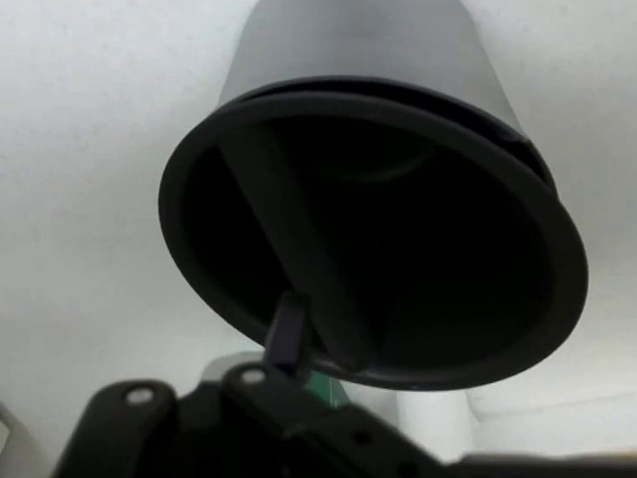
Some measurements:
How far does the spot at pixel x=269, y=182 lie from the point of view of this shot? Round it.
10 inches
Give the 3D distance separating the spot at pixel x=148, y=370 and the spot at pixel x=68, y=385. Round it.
3 inches
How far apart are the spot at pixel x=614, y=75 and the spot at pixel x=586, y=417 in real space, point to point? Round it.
15 inches
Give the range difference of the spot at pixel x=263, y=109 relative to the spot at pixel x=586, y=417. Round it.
-16 inches
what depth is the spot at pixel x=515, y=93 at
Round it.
16 inches
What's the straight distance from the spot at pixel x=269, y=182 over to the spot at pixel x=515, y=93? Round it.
9 inches
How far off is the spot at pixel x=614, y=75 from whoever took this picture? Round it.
15 inches
